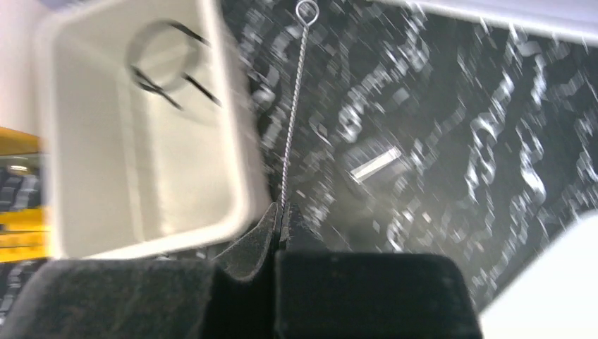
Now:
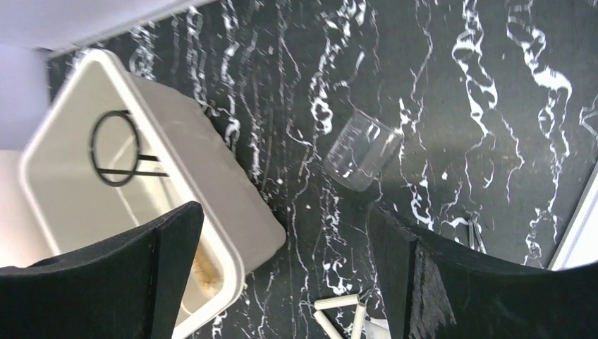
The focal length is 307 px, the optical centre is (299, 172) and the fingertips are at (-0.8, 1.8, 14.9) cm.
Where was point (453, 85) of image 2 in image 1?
[465, 152]
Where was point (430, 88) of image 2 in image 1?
[446, 146]
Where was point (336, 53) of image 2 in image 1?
[386, 83]
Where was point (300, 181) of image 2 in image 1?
[304, 169]
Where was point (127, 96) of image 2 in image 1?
[214, 30]
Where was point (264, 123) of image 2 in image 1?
[295, 106]
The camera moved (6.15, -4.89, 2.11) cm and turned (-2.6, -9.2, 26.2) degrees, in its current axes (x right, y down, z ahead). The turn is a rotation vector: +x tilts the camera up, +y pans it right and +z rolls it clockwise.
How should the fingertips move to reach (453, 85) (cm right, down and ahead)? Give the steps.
Match in image 1: (465, 152)
Lens distortion: small
Without the rotation = (465, 152) rotated by (2.6, 9.2, -26.2) degrees = (502, 44)
Parallax in x = 502 - 453 = 49 px
Pixels from centre = 502 - 299 = 203 px
Depth = (focal length * move right - pixels from centre * move ahead) / parallax = (307 * 6.15 - 203 * 2.11) / 49 = (1888.05 - 428.33) / 49 = 1459.72 / 49 = 29.8 cm
Right of the camera ~ 15.1 cm
Down from the camera ~ -8.6 cm
Offset = (right, down, depth) - fingertips = (15.1, -8.6, 29.8) - (-0.8, 1.8, 14.9) = (15.9, -10.4, 14.9) cm
Is that point where the fingertips would close? no
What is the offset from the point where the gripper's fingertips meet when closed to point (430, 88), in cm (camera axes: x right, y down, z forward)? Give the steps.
Match in image 1: (446, 146)
Lens distortion: small
Without the rotation = (446, 146) rotated by (2.6, 9.2, -26.2) degrees = (479, 49)
Parallax in x = 479 - 430 = 49 px
Pixels from centre = 479 - 299 = 180 px
Depth = (focal length * move right - pixels from centre * move ahead) / parallax = (307 * 6.15 - 180 * 2.11) / 49 = (1888.05 - 379.8) / 49 = 1508.25 / 49 = 30.8 cm
Right of the camera ~ 13.3 cm
Down from the camera ~ -8.5 cm
Offset = (right, down, depth) - fingertips = (13.3, -8.5, 30.8) - (-0.8, 1.8, 14.9) = (14.1, -10.3, 15.9) cm
Is that point where the fingertips would close? no
